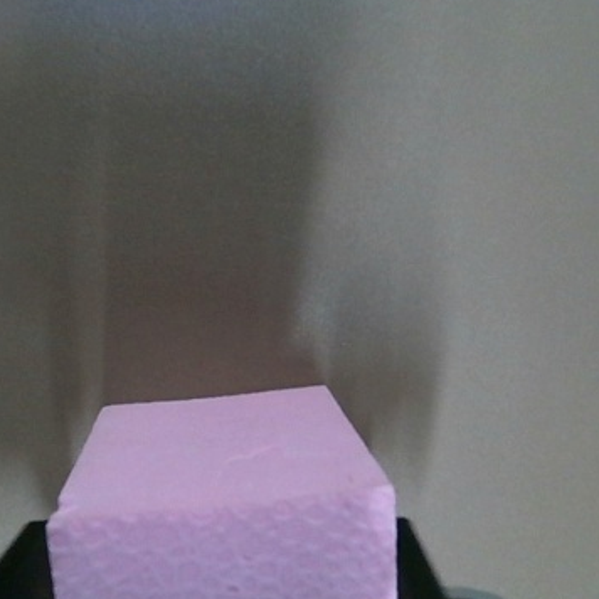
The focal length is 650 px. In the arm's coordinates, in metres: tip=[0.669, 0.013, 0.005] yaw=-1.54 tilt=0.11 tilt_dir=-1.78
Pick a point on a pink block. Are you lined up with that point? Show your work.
Pink block: pixel (222, 529)
Going straight down, the gripper lands at: (220, 537)
Offset right in the picture ≈ -0.001 m
Offset up in the picture ≈ 0.031 m
Picture right, in the arm's axes = (cos(yaw), sin(yaw)) = (cos(-1.54), sin(-1.54)) = (0.031, -1.000)
Picture up, in the arm's axes = (-sin(yaw), cos(yaw)) = (1.000, 0.031)
Move = offset right · picture right + offset up · picture up = -0.001 · (0.031, -1.000) + 0.031 · (1.000, 0.031) = (0.031, 0.002) m
Goal = tip + move = (0.669, 0.013) + (0.031, 0.002) = (0.700, 0.015) m
Length of the move = √(0.031² + 0.002²) = 0.031 m
Lined up (within 0.02 m)? 0.031 ≥ 0.02, so no
